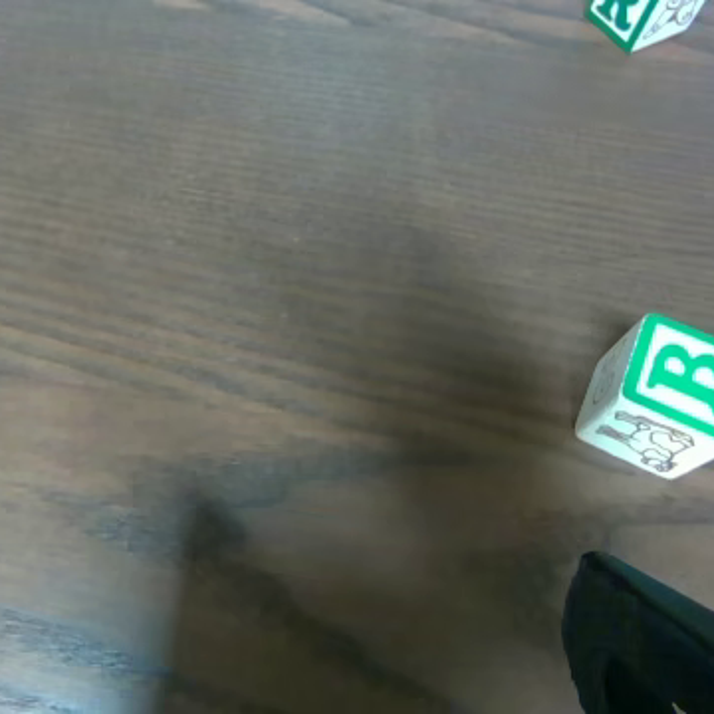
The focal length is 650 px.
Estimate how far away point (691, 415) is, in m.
0.162
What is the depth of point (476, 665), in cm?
16.5
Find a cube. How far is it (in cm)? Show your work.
Pixel: (663, 413)
Edges: (642, 467), (697, 331)
Apparent size = sqrt((697 - 642)^2 + (467 - 331)^2) = 147 px
Physical size: about 4.0 cm
Depth = focal length * physical size / apparent size = 650 * 4.0 / 147 = 17.7 cm
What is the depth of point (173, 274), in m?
0.218
